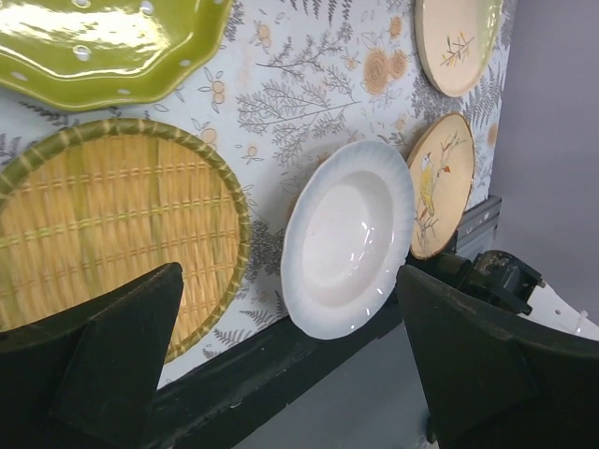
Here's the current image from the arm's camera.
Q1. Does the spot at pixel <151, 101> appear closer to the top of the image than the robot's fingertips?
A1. Yes.

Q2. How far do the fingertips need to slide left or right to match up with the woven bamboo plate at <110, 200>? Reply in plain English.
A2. I need to move sideways to line up with the woven bamboo plate at <110, 200>, and the move is 11.4 centimetres to the left.

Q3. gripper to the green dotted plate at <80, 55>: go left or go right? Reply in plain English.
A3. In this image, the green dotted plate at <80, 55> sits on the gripper's left.

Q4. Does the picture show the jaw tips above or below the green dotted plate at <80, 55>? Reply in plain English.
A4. In the picture, the jaw tips are below the green dotted plate at <80, 55>.

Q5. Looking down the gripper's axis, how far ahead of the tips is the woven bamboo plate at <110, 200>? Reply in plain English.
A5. Looking down the gripper's axis, the fingertips are behind the woven bamboo plate at <110, 200> by 7.9 centimetres.

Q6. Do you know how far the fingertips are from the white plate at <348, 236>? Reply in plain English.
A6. The Euclidean distance from the gripper fingertips to the white plate at <348, 236> is 27.2 centimetres.

